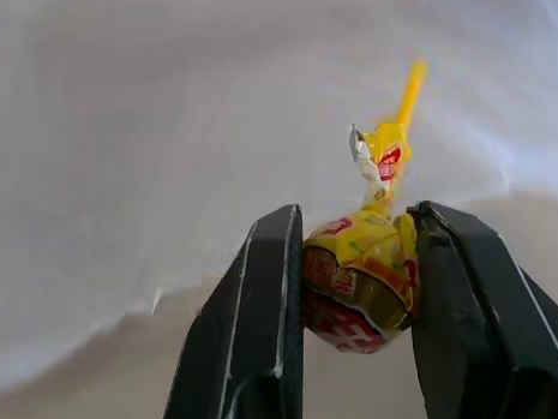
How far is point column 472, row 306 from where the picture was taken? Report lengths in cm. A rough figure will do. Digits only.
6

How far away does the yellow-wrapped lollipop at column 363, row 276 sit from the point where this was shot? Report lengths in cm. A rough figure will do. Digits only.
8

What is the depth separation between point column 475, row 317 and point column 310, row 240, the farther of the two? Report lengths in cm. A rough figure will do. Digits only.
2

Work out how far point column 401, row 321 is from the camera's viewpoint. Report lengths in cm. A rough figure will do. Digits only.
8

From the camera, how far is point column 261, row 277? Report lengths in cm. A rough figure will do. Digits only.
7

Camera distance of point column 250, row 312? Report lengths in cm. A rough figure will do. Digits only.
7

